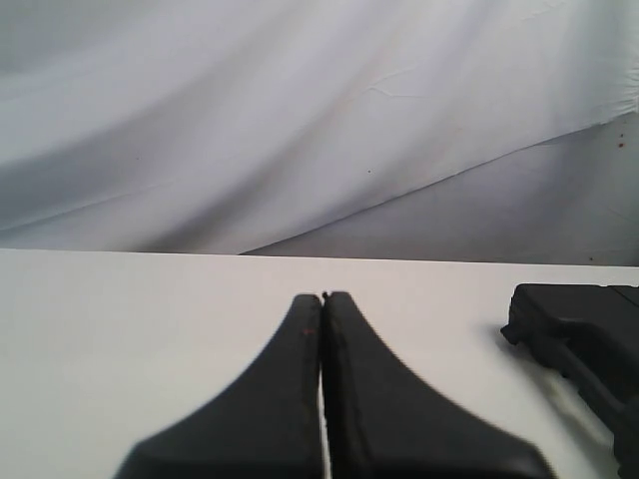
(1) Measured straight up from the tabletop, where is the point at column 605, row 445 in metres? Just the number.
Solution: 0.000
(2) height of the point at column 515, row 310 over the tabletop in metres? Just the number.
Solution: 0.035
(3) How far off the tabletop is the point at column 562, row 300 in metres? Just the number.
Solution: 0.055
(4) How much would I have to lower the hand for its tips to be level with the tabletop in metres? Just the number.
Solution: 0.227
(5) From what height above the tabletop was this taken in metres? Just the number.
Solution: 0.297
